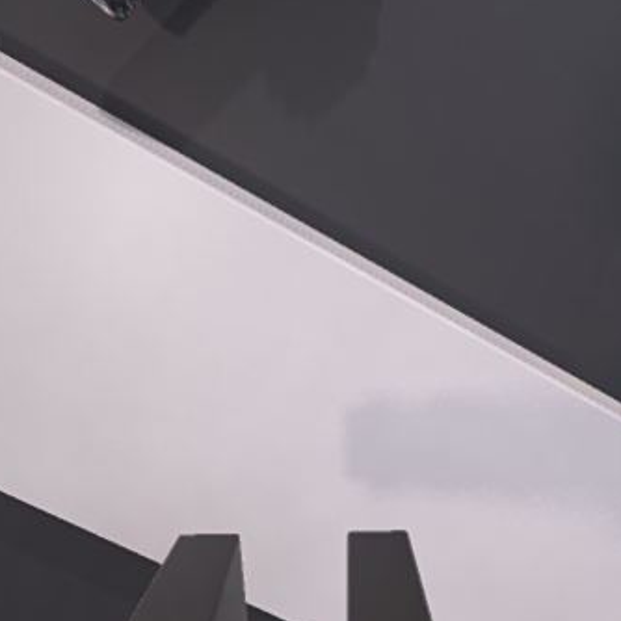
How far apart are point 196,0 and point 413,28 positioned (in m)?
0.05

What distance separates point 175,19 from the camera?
0.508ft

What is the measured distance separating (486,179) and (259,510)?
0.10m

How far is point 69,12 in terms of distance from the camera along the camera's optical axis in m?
0.16

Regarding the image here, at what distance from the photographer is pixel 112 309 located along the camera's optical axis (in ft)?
0.49

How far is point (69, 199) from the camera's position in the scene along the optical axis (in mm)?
143

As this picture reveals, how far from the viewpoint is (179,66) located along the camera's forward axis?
0.16 meters

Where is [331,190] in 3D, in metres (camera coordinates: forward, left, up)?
(0.159, -0.006, 0.030)

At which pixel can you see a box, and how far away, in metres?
(248, 385), 0.149 metres

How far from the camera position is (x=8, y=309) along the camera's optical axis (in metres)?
0.15

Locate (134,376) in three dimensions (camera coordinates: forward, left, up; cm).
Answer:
(15.1, 4.3, -1.7)

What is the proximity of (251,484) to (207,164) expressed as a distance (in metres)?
0.08

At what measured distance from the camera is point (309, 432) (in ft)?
0.49

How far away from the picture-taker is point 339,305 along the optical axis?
0.465ft
